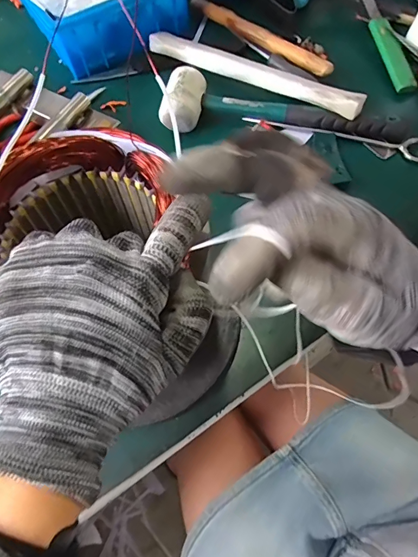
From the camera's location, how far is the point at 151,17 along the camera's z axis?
510mm

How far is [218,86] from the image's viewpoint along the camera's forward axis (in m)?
0.505

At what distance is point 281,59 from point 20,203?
400 millimetres

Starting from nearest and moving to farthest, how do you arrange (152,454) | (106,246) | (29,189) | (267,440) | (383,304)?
(383,304)
(106,246)
(29,189)
(152,454)
(267,440)

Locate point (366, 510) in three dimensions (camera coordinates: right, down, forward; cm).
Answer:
(16.6, 24.3, 42.7)

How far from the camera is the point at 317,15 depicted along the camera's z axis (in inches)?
21.90

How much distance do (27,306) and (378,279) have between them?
15.4 cm

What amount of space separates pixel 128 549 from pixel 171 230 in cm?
96.1

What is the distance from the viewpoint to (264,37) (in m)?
0.517

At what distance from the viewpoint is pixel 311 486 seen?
0.447 metres

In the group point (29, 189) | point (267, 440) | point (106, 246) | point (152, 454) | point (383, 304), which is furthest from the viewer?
point (267, 440)

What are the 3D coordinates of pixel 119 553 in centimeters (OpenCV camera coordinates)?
(-19.9, 60.6, 89.8)

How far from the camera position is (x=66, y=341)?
6.84 inches

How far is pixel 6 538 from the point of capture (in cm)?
15.5

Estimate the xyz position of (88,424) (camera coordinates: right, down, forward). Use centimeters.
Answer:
(-5.3, 6.4, 17.7)

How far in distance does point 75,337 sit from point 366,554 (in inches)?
14.24

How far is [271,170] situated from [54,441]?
0.482 feet

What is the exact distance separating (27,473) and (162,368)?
0.067m

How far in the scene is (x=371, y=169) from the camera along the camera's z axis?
1.456 feet

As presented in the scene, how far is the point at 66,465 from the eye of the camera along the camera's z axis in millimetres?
167

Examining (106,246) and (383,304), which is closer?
(383,304)

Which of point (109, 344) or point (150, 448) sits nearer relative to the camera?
point (109, 344)

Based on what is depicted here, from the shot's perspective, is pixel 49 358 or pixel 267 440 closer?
pixel 49 358
